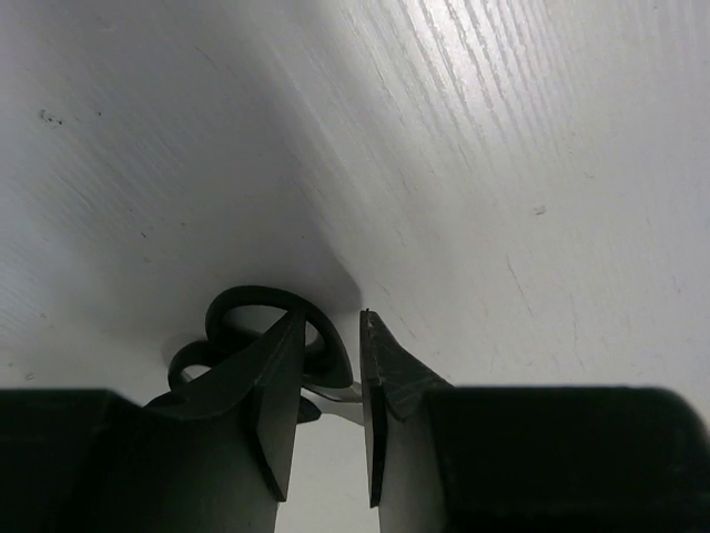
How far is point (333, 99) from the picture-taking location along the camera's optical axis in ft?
0.379

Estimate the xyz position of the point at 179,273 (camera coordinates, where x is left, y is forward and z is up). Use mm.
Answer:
(55, 143, -1)

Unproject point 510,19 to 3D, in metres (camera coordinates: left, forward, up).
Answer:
(-0.041, 0.108, 0.063)

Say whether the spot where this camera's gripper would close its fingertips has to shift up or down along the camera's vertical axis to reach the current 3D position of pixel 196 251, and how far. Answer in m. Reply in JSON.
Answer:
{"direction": "up", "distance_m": 0.023}

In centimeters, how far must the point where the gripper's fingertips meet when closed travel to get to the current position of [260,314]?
2.6

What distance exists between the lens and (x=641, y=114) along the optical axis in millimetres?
125

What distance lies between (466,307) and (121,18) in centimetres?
13.7

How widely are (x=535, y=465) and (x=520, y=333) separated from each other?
0.509ft

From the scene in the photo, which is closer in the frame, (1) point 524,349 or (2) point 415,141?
(2) point 415,141

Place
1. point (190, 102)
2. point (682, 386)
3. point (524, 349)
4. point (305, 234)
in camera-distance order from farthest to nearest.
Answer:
point (682, 386)
point (524, 349)
point (305, 234)
point (190, 102)

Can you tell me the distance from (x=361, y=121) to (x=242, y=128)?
0.032m

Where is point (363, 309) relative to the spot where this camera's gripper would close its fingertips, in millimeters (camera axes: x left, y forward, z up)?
(-11, 10, 3)

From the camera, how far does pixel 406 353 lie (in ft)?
0.333

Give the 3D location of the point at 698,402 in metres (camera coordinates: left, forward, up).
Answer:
(-0.176, 0.215, -0.066)

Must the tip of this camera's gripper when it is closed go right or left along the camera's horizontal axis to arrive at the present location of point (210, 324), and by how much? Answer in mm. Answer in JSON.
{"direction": "left", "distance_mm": 42}

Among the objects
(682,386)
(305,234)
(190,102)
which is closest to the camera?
(190,102)

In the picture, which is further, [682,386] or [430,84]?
[682,386]

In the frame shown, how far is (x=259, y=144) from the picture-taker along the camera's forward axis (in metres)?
0.121

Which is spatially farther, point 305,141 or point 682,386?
point 682,386

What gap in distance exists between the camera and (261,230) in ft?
0.448

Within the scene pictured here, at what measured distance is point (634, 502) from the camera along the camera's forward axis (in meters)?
0.029

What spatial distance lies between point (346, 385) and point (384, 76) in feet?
0.382

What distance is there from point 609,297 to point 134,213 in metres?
0.172

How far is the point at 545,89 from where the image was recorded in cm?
11.9

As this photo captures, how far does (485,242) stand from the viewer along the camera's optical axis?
0.147 meters

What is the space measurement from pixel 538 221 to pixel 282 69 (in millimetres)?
94

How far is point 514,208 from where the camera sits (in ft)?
0.460
